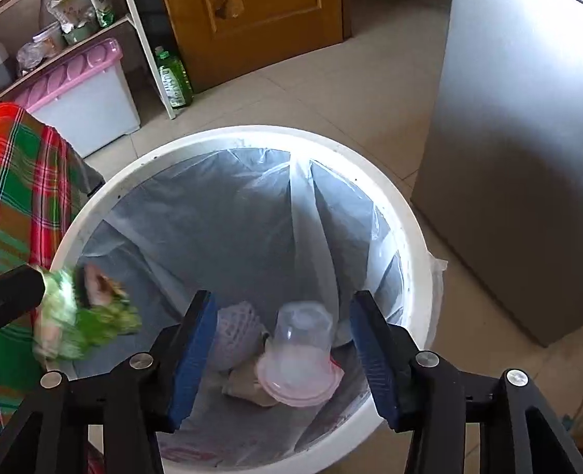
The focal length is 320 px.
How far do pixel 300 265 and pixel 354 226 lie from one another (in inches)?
3.76

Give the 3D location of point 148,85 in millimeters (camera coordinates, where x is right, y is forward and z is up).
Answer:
(-641, 1220, 676)

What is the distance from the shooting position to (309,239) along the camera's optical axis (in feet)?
0.908

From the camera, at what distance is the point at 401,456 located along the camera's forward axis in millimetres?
441

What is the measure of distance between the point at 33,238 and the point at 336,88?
3.589ft

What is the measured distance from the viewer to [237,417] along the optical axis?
247mm

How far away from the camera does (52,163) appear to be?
322 millimetres

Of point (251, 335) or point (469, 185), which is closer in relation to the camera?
point (251, 335)

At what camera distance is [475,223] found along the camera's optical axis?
0.530 m

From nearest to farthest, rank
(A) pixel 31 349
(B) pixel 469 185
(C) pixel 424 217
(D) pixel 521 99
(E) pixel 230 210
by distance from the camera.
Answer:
(A) pixel 31 349
(E) pixel 230 210
(D) pixel 521 99
(B) pixel 469 185
(C) pixel 424 217

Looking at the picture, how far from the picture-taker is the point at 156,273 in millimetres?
261

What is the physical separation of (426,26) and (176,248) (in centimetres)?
198.1

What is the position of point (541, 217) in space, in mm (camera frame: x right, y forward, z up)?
(384, 378, 24)

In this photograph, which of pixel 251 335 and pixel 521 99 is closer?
pixel 251 335

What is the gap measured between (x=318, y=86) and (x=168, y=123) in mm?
572

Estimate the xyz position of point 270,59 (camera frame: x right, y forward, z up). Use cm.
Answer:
(-8.4, 118.5, 73.8)

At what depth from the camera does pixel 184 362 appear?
79mm

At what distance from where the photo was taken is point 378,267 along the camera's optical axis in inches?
7.94

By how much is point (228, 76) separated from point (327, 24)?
0.518 meters

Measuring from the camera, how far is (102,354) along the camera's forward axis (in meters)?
0.182

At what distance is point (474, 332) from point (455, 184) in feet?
0.977

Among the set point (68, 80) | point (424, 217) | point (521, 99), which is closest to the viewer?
point (521, 99)
